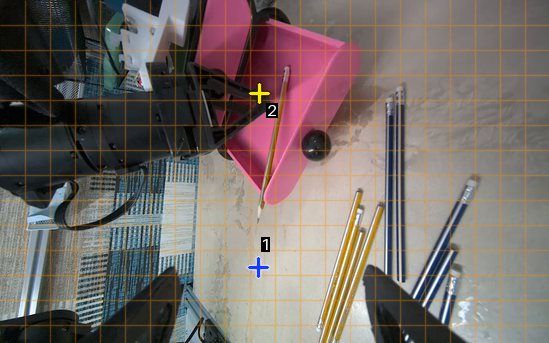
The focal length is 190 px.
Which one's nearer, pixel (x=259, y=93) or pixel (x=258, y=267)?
Pixel (x=259, y=93)

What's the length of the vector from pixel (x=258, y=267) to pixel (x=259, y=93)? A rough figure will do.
13 inches

